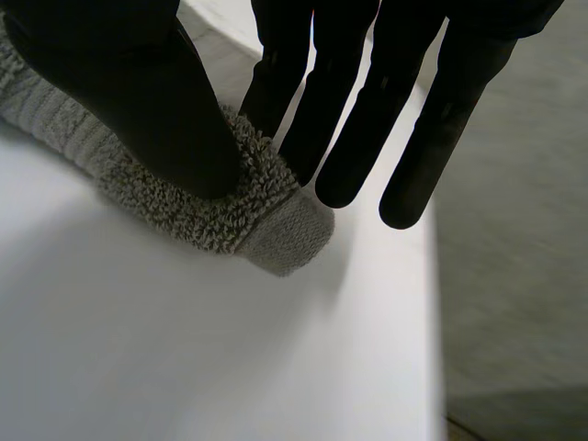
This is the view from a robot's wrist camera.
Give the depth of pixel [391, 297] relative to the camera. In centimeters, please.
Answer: 19.8 centimeters.
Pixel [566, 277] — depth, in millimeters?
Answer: 760 millimeters.
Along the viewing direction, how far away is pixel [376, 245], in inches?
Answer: 8.5 inches.
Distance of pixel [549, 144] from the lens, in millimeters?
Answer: 627 millimeters.
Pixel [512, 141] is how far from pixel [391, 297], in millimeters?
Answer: 587 millimeters.
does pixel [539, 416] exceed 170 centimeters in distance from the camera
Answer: No.
